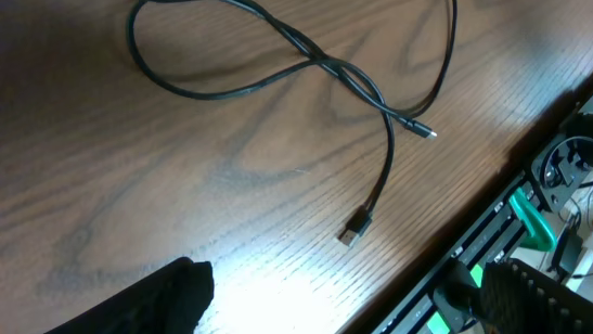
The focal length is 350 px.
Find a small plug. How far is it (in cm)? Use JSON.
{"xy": [360, 220], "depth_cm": 30.8}
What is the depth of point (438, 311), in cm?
31.4
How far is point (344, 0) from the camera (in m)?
0.320
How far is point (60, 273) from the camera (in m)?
0.214
